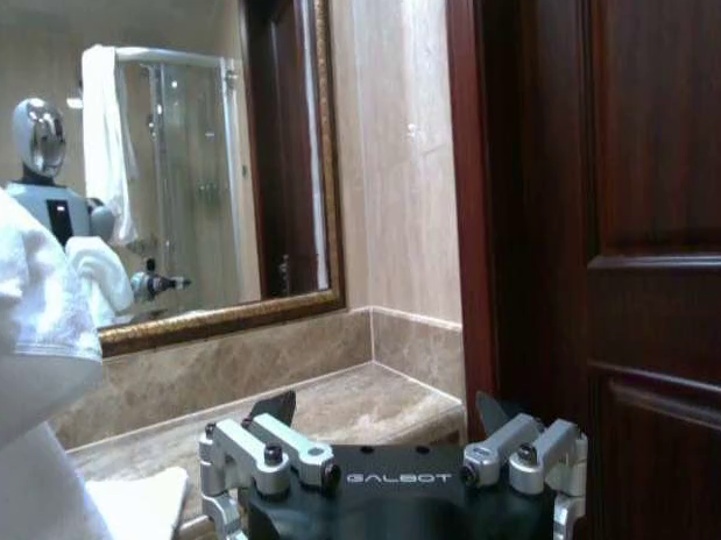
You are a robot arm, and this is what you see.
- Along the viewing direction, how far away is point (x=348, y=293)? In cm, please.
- approximately 102.7 cm
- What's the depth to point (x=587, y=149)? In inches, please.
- approximately 24.4 in
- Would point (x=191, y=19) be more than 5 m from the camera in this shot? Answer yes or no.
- no
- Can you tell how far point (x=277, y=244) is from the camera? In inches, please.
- approximately 76.8 in
